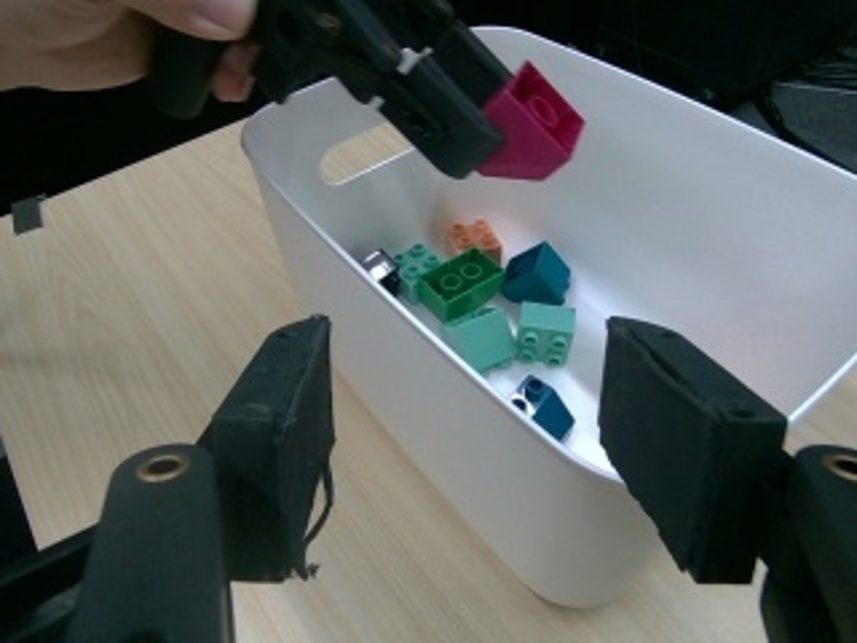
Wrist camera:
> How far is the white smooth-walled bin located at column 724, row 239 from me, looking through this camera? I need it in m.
0.289
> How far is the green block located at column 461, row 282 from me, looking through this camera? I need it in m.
0.375
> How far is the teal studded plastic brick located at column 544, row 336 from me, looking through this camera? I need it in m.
0.336
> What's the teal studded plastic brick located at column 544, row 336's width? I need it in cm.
2.9
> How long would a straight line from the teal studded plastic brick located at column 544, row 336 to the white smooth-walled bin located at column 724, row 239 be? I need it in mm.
105
